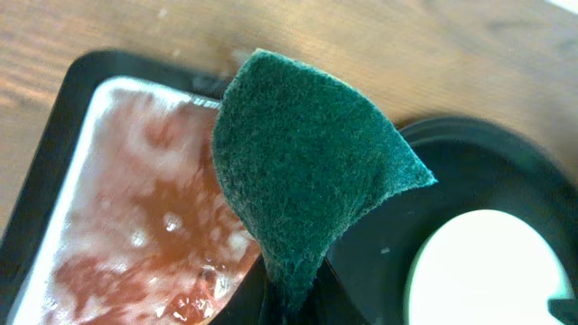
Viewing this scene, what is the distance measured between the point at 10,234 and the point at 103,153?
2.73 inches

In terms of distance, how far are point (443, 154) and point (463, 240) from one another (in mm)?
87

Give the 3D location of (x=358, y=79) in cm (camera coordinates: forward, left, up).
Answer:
(30.4, -7.0, 8.6)

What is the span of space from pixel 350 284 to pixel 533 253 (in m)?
0.221

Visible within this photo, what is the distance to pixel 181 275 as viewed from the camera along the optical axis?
0.204m

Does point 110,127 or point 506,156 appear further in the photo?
point 506,156

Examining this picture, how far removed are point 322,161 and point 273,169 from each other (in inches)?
0.52

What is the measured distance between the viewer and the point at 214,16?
0.891 ft

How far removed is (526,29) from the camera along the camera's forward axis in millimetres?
412

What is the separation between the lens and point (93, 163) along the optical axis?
7.98 inches

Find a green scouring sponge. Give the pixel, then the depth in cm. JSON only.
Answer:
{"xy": [307, 162], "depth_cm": 7.7}

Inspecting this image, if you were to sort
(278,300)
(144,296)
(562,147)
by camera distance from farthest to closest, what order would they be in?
1. (562,147)
2. (144,296)
3. (278,300)

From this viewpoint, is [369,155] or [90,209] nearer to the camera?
[369,155]

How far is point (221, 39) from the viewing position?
0.268m

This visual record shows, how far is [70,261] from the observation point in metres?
0.186

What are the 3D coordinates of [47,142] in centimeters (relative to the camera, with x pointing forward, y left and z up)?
(17.6, 14.8, 1.3)

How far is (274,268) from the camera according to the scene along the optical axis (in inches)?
2.85

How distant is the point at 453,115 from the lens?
13.03 inches
